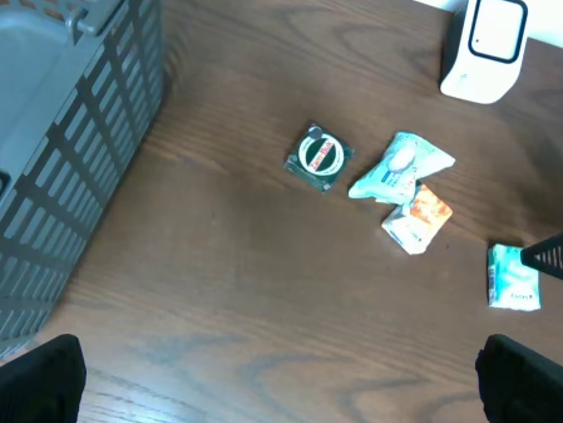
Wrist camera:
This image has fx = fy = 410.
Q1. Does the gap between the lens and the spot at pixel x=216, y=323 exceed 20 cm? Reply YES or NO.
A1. YES

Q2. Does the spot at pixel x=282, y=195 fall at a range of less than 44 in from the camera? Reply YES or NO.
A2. YES

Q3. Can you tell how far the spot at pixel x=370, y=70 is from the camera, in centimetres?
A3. 56.8 cm

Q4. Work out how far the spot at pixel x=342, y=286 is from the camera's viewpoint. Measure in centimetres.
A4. 48.4 cm

